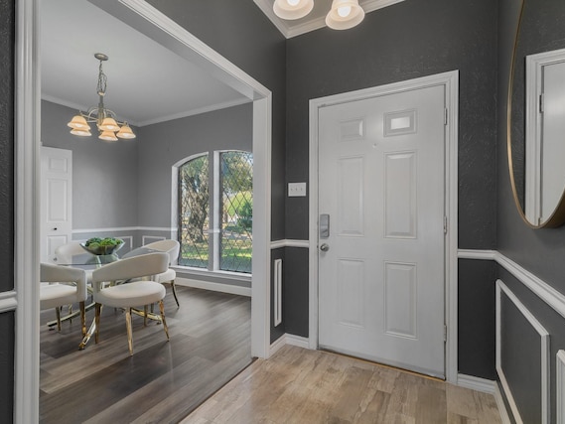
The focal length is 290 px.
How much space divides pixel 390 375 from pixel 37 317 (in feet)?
7.01

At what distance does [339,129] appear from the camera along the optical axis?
2.37m

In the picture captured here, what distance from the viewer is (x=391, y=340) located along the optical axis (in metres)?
2.20

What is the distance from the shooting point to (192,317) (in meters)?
3.23

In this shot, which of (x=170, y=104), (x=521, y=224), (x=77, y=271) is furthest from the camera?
(x=170, y=104)

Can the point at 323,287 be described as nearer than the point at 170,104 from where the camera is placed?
Yes

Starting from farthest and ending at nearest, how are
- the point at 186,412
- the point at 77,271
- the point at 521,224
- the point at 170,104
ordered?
the point at 170,104
the point at 77,271
the point at 186,412
the point at 521,224

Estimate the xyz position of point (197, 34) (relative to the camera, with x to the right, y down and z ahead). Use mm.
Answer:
(-503, -1040, 1668)

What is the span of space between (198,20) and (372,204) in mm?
1696

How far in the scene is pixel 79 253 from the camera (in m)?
3.18

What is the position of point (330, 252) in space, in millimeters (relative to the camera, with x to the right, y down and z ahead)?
(389, 336, 2410)

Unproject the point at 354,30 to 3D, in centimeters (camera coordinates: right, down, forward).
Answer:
(57, -145, 234)

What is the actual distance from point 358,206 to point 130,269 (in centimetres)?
195

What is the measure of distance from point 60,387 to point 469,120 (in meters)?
3.23

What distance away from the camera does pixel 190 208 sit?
4809 millimetres

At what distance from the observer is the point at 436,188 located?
6.76ft

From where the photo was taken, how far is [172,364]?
218cm

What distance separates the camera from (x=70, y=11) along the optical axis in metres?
2.19

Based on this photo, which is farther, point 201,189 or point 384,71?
point 201,189

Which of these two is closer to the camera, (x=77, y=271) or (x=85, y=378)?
(x=85, y=378)

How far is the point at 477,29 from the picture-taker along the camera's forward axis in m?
1.98

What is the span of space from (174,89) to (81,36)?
128cm

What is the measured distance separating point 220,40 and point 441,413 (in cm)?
264
